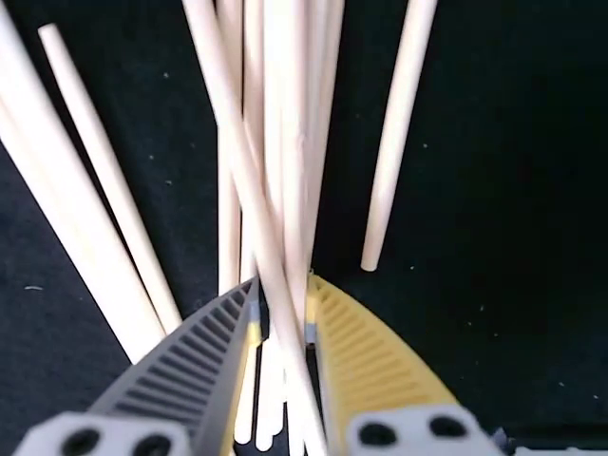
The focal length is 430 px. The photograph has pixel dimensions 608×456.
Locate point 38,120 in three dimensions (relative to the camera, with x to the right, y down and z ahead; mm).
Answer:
(-64, -26, 109)

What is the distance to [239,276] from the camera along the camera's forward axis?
5.02 inches

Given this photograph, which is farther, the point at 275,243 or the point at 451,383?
the point at 451,383

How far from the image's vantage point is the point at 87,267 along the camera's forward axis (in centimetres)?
12.5

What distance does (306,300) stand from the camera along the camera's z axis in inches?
4.62

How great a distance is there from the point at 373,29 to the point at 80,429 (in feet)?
0.325

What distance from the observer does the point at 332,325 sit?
0.344 feet

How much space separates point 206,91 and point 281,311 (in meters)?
0.060

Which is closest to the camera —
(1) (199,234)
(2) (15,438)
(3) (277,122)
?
(3) (277,122)

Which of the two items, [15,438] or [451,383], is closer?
[451,383]

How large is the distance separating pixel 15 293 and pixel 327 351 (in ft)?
0.329

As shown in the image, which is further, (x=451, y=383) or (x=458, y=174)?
(x=451, y=383)

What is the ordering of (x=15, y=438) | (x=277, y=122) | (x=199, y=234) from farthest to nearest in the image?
(x=15, y=438) → (x=199, y=234) → (x=277, y=122)

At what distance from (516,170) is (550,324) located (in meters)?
0.048

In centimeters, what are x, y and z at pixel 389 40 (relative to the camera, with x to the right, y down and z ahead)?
(2.2, -4.2, 10.0)

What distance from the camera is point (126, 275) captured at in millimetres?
124

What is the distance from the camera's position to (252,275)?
12.4 centimetres

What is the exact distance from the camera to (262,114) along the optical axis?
0.104 meters

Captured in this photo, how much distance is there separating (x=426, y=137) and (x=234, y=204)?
0.053 meters

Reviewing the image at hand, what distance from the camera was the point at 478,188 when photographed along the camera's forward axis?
4.38 inches

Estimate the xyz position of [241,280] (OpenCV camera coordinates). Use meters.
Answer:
(-0.015, 0.017, 0.126)

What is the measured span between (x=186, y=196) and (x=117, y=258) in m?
0.027

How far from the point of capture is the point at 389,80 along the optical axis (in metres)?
0.104
